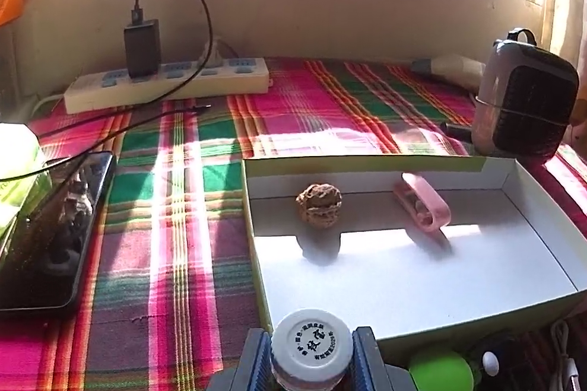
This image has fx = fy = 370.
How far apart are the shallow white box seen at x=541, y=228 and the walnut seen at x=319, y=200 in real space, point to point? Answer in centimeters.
Straight line: 19.5 cm.
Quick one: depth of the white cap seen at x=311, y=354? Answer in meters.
Roughly 0.111 m.
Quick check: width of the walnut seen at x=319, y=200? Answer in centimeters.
Best guess: 2.8 cm.
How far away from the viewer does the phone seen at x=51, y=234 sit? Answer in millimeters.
212 mm or so.
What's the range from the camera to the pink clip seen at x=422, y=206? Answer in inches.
10.2 in, roughly.
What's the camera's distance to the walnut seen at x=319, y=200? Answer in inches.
It's roughly 9.1 in from the lens.
